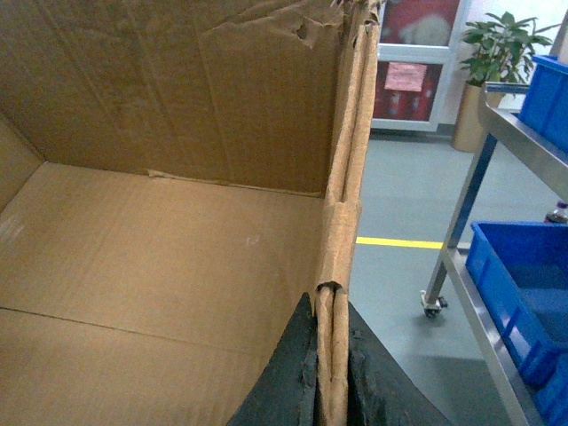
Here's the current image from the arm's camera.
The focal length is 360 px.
| the point at (138,255) depth | 30 cm |
| camera range to the point at (322,38) | 20 cm |
| the point at (193,19) camera distance | 20 cm |
| the point at (264,163) depth from viewpoint | 30 cm |
| distance from camera to the point at (501,132) | 92 cm |
